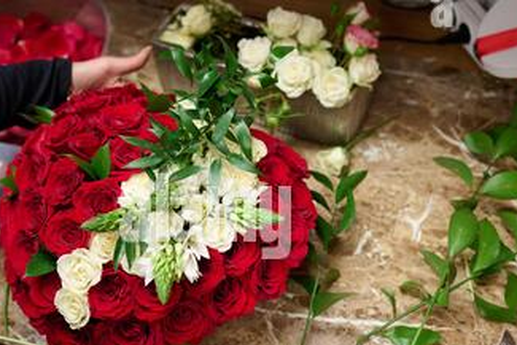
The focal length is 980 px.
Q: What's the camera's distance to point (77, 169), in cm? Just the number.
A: 97.6
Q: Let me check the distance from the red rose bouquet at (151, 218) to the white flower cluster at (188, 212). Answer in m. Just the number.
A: 0.035
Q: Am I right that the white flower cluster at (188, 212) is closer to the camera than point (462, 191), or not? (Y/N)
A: Y
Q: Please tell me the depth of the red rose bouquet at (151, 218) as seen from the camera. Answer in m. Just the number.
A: 0.925
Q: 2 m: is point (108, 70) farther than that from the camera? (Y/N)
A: N
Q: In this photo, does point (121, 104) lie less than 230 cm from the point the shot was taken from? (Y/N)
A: Y
